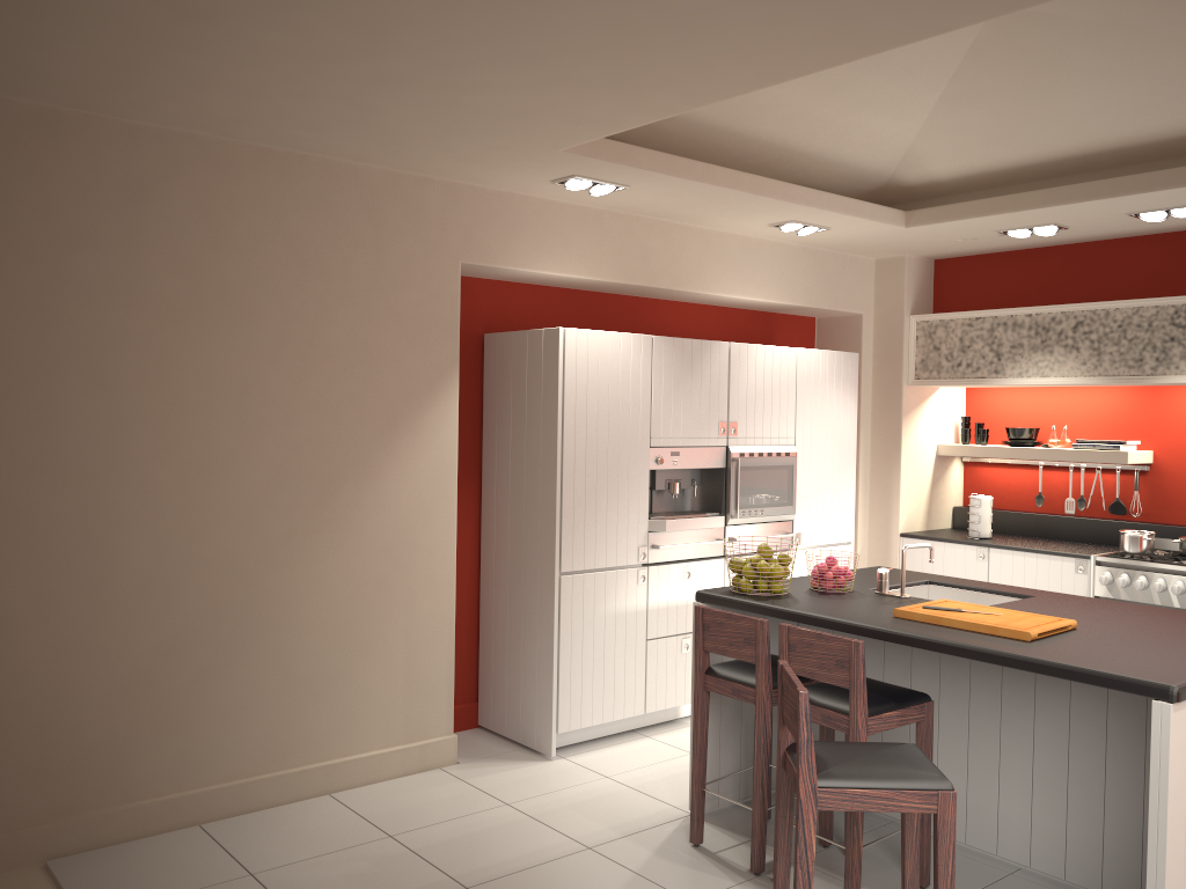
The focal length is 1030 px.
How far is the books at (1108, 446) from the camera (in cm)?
685.3
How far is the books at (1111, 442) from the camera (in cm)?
685.3
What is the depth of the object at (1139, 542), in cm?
628.1
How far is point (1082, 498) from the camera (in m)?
7.12
